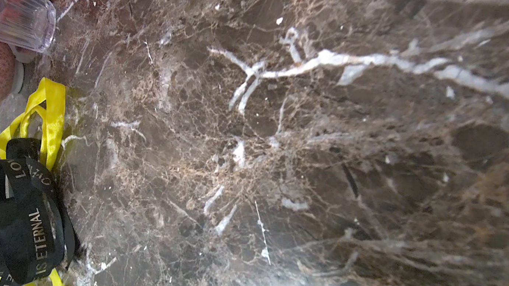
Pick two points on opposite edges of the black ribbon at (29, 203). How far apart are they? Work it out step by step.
Actual span ≈ 17.8 cm
Endpoints: (29, 282), (30, 138)
Span in pixels = sqrt((30 - 29)^2 + (282 - 138)^2) = 144 px
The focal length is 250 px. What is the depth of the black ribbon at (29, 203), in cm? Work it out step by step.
Depth = focal length * actual span / span in pixels = 250 * 17.8 / 144 = 30.9 cm
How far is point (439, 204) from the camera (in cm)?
10.1
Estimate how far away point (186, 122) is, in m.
0.185
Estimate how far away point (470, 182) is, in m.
0.096
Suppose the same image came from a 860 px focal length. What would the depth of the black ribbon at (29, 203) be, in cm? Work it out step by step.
Depth = focal length * actual span / span in pixels = 860 * 17.8 / 144 = 106.3 cm
